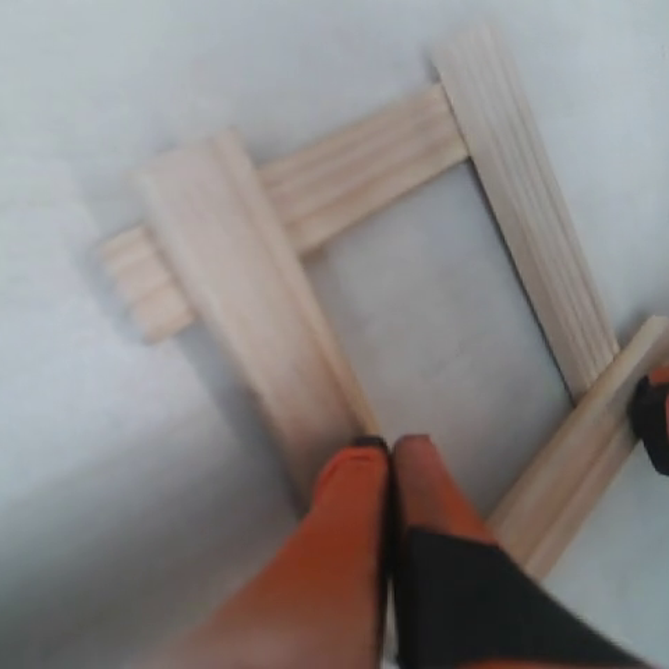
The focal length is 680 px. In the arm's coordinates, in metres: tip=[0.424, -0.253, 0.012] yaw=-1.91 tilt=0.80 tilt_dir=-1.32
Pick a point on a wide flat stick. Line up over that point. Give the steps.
Wide flat stick: at (241, 279)
Where the gripper would land: (329, 470)
Error right in the picture ≈ -0.026 m
Error up in the picture ≈ 0.035 m
Picture right, in the arm's axes = (cos(yaw), sin(yaw)) = (cos(-1.91), sin(-1.91)) = (-0.333, -0.943)
Picture up, in the arm's axes = (-sin(yaw), cos(yaw)) = (0.943, -0.333)
Move = error right × picture right + error up × picture up = -0.026 × (-0.333, -0.943) + 0.035 × (0.943, -0.333) = (0.042, 0.013) m
Goal = tip + move = (0.424, -0.253) + (0.042, 0.013) = (0.466, -0.240) m
Length of the move = √(0.042² + 0.013²) = 0.044 m
Already lined up (within 0.02 m)? 0.044 ≥ 0.02, so no
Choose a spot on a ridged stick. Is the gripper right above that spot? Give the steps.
Ridged stick: at (347, 159)
Where the gripper would land: (329, 470)
Error right in the picture ≈ -0.002 m
Error up in the picture ≈ 0.060 m
Picture right, in the arm's axes = (cos(yaw), sin(yaw)) = (cos(-1.91), sin(-1.91)) = (-0.333, -0.943)
Picture up, in the arm's axes = (-sin(yaw), cos(yaw)) = (0.943, -0.333)
Move = error right × picture right + error up × picture up = -0.002 × (-0.333, -0.943) + 0.060 × (0.943, -0.333) = (0.057, -0.018) m
Goal = tip + move = (0.424, -0.253) + (0.057, -0.018) = (0.481, -0.271) m
Length of the move = √(0.057² + (-0.018)²) = 0.060 m
Lined up (within 0.02 m)? 0.060 ≥ 0.02, so no
